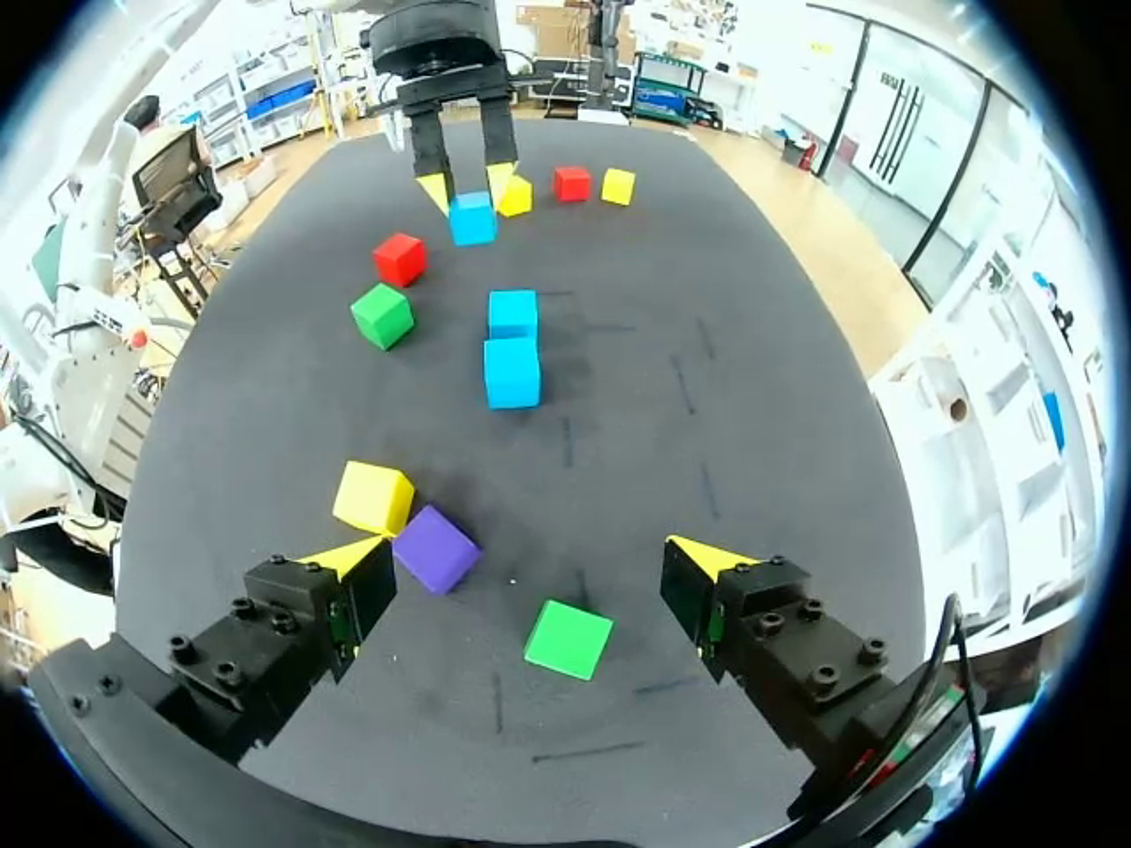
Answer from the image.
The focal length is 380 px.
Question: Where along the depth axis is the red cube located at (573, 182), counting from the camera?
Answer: That's 0.34 metres.

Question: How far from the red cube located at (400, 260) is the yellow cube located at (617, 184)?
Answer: 0.24 metres or so.

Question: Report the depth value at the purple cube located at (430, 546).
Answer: Looks like 0.15 metres.

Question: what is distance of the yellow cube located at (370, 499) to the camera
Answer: 0.16 metres from the camera.

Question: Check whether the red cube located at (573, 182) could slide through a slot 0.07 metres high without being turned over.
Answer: yep

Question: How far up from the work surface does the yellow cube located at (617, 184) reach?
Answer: Its top is 0.03 metres up.

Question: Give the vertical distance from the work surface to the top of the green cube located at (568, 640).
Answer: Its top is 0.03 metres up.

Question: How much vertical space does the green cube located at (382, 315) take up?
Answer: It's 0.03 metres tall.

